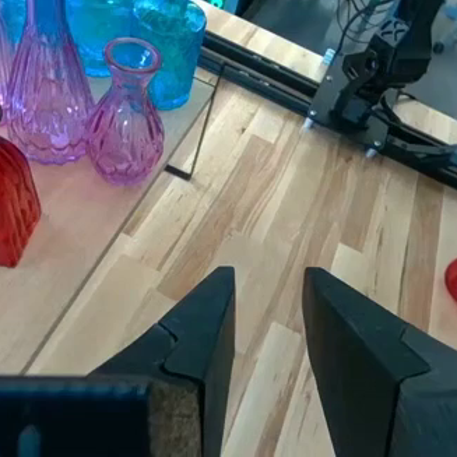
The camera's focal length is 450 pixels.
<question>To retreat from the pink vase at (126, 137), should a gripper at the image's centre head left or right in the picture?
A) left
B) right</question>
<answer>B</answer>
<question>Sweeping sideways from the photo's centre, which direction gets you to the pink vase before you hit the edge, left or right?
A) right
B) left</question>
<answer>B</answer>
